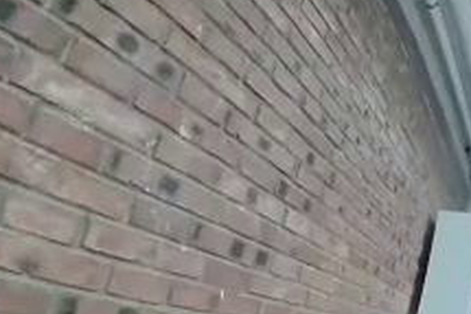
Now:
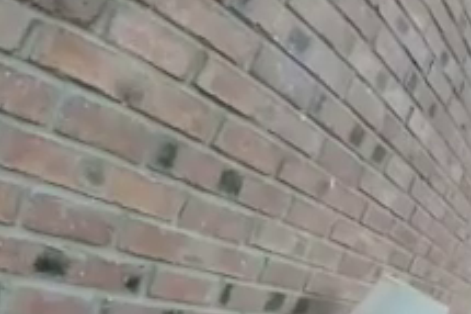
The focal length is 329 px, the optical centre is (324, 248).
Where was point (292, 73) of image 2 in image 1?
[167, 214]
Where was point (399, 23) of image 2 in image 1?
[261, 142]
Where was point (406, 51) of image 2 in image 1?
[272, 164]
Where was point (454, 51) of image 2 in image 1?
[319, 149]
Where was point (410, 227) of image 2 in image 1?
[307, 309]
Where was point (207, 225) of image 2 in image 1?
out of view
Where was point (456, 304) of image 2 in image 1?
out of view
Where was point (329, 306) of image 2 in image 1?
out of view
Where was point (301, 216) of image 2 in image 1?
out of view
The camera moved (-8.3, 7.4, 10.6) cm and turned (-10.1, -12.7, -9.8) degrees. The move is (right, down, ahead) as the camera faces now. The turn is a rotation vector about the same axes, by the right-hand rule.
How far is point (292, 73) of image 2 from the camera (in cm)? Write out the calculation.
In image 1: (167, 214)
Lens distortion: too large to triangulate
Depth ~ 47.7 cm
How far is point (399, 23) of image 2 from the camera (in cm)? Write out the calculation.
In image 1: (261, 142)
Lens distortion: too large to triangulate
Depth ~ 57.6 cm
